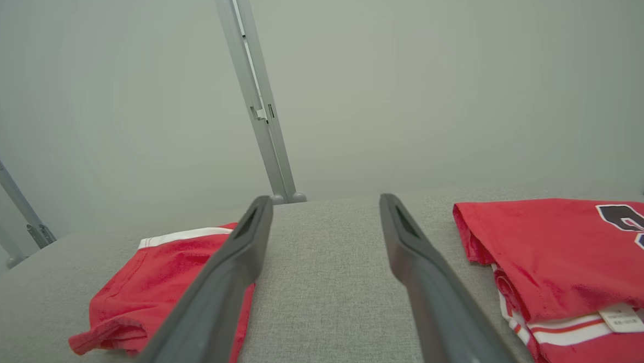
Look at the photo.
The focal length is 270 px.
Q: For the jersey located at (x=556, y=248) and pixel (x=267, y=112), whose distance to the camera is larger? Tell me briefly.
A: Pixel (x=267, y=112) is farther.
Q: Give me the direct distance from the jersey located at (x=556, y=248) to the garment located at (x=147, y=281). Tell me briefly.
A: Just about 40.7 centimetres.
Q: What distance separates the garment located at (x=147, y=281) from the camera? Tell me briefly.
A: It's about 27.9 centimetres away.
